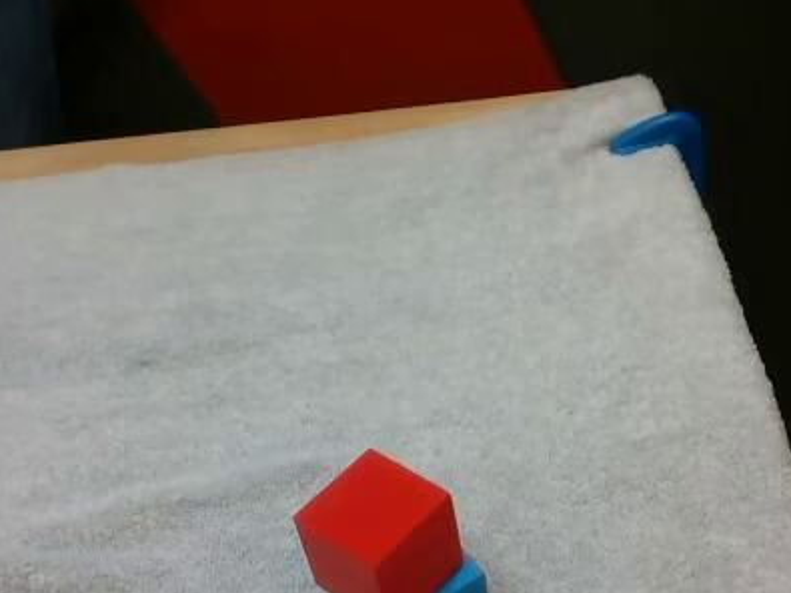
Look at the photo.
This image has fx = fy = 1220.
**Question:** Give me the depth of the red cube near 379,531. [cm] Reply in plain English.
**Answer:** The camera sees the red cube near 379,531 at a depth of 39.8 cm.

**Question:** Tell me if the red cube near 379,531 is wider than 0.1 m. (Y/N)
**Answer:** N

